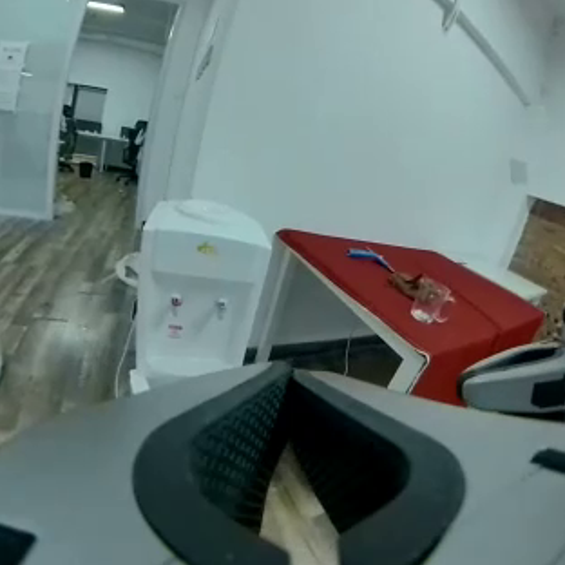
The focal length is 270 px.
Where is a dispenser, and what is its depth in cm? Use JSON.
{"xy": [192, 288], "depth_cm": 61.6}
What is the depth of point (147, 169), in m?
2.58
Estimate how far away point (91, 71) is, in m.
3.74
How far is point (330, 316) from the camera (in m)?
1.55
